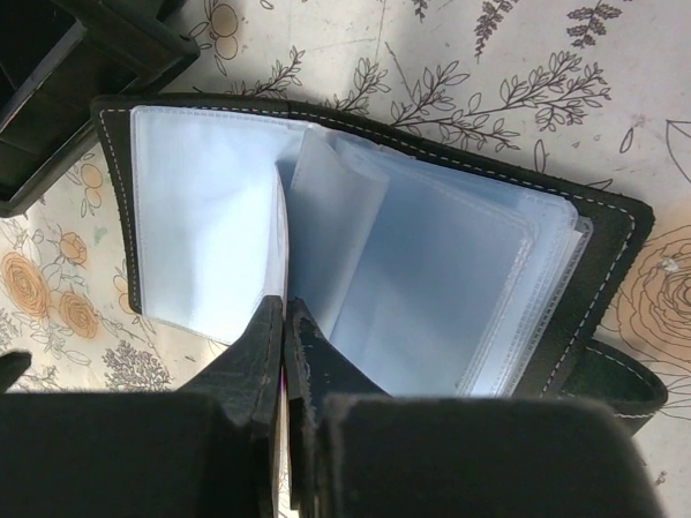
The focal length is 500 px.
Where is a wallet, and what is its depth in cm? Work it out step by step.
Pixel: (397, 267)
Edge pixels: (130, 286), (640, 246)
Span in the image = √((640 − 130)² + (286 − 246)²) = 512 px
Real span ≈ 16.8 cm
Distance = focal length × real span / span in the image = 500 × 16.8 / 512 = 16.4 cm
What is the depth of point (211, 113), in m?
0.151
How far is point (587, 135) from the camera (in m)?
0.121
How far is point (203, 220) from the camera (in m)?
0.170
